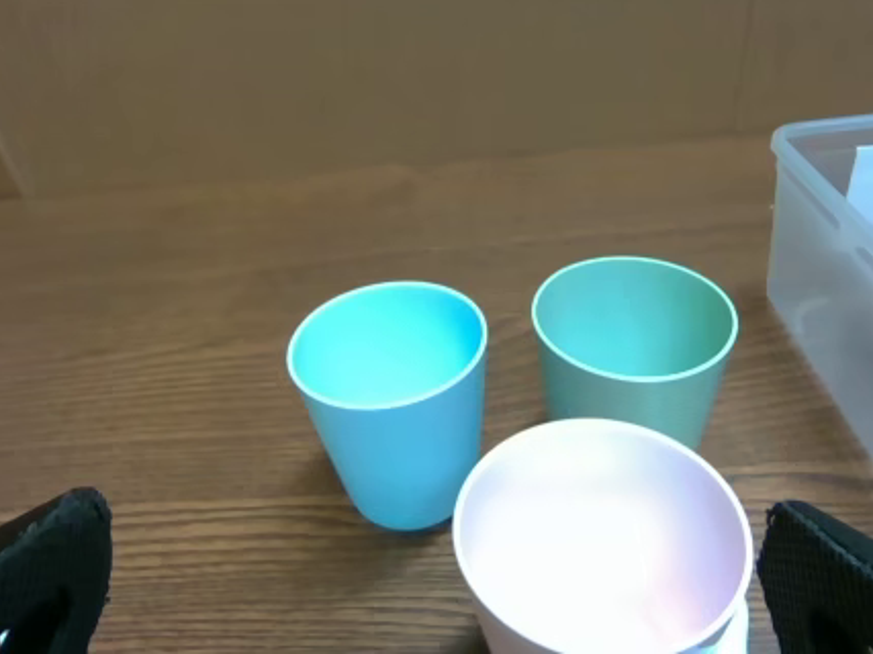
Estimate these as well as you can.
(1) If the robot moves its gripper to the right, does the gripper move away from the green cup located at (636, 323)? (Y/N)
Solution: N
(2) The location of the blue cup located at (387, 346): how do I move the green cup located at (636, 323) there, using the camera's left/right, up/down and forward/back? In cm, please. Use signs: + is right and up and forward.
Solution: -11.0, -1.0, -0.4
